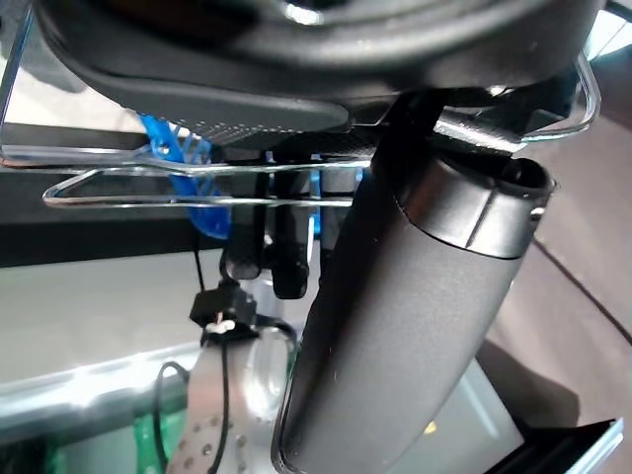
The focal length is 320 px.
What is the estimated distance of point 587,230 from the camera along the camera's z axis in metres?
0.899

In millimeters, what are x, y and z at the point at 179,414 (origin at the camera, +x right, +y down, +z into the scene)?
(-314, 393, 694)

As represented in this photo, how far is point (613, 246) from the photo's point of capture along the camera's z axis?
85.3cm

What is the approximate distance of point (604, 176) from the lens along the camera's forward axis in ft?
2.810

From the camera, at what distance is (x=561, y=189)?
3.089 ft

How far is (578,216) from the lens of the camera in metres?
0.912

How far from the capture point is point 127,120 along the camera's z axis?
71.1cm

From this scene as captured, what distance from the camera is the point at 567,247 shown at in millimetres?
939

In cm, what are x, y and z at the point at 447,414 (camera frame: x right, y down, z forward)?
(34.7, 51.0, 89.8)

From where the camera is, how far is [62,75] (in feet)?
1.985

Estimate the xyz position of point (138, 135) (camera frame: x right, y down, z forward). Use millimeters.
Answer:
(-426, -223, 736)

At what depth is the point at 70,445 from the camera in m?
0.602
